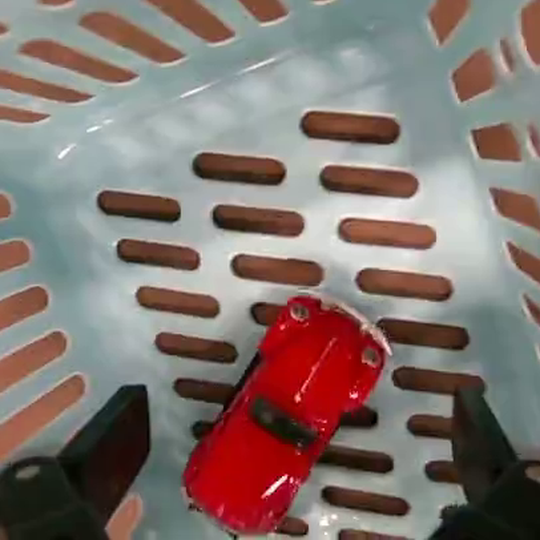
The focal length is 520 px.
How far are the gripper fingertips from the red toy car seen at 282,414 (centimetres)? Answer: roughly 2.4 centimetres
